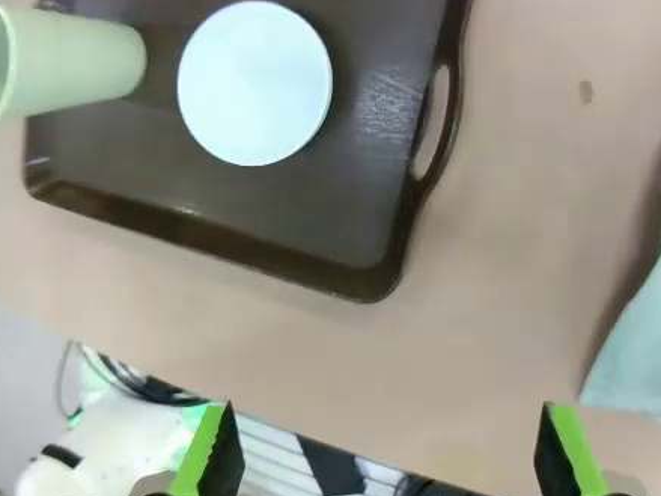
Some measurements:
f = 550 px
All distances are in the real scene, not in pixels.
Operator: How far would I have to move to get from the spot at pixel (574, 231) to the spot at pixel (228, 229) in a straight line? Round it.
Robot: 28 cm
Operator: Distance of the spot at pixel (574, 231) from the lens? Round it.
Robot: 37 cm
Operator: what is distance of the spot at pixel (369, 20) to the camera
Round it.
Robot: 38 cm
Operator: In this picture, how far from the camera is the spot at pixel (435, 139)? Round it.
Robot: 39 cm
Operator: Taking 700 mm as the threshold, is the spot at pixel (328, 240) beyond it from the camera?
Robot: no
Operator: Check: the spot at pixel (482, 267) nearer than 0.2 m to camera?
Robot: no
